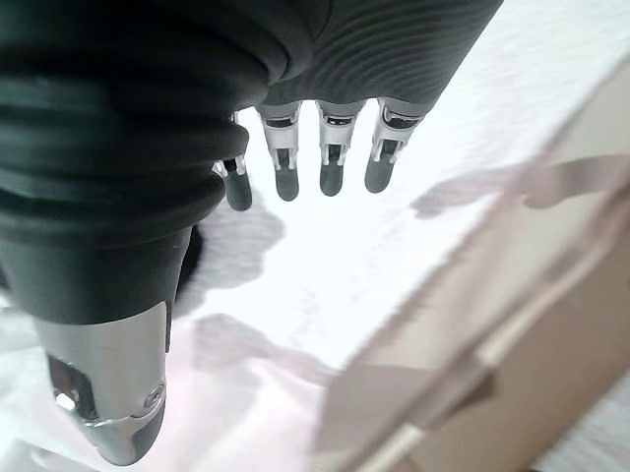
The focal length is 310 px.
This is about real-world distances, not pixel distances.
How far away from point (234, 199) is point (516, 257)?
0.225 meters

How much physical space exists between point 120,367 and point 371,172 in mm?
129

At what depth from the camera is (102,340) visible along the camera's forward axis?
61 millimetres

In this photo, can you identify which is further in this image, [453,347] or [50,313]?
[453,347]

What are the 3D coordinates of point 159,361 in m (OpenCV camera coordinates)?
(-0.033, 0.026, 0.074)

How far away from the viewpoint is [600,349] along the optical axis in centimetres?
27.2

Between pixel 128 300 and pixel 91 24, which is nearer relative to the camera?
pixel 91 24

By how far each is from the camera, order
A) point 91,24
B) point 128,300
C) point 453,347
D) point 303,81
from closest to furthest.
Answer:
point 91,24, point 128,300, point 303,81, point 453,347

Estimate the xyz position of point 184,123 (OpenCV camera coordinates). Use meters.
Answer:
(-0.019, -0.021, 0.052)

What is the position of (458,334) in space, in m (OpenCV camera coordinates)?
(0.131, 0.069, 0.257)

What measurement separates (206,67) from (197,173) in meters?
0.019

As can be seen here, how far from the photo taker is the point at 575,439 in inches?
14.93

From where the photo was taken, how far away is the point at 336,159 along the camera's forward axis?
0.149 meters

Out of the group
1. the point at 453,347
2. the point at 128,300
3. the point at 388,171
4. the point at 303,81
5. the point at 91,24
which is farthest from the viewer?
the point at 453,347

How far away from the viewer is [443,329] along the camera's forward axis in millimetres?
254

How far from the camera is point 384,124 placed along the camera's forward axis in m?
0.123

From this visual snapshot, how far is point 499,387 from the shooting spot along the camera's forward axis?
27.6 centimetres

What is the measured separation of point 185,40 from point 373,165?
116 millimetres

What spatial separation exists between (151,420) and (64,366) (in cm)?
2.8

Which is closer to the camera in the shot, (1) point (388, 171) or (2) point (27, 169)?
(2) point (27, 169)

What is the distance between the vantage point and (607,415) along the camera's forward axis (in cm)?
37.6

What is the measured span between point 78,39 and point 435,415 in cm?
33.2

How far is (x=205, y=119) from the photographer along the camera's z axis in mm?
55
